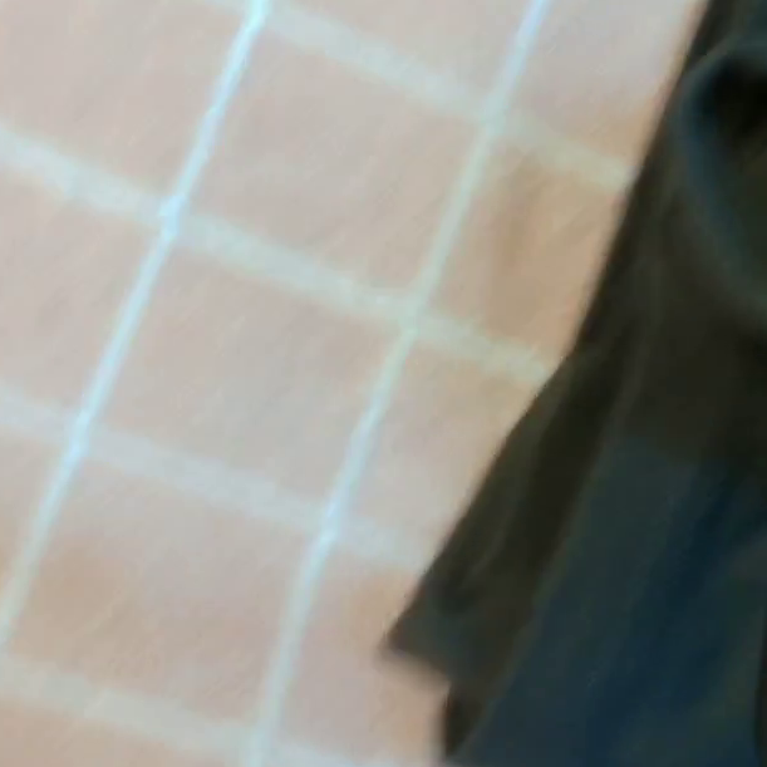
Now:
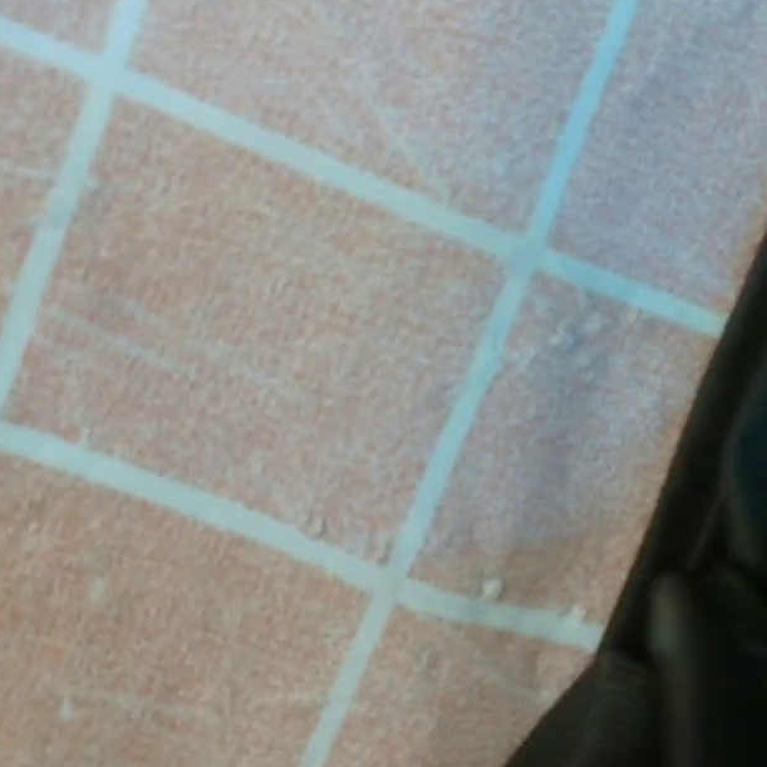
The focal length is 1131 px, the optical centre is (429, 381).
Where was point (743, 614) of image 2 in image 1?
on the gripper
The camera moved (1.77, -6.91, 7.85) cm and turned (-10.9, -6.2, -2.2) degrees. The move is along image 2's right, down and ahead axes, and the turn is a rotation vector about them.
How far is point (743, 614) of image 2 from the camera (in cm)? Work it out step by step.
Same point in image 1: it moves with the camera, so can't triangulate
Depth ≈ 10.6 cm
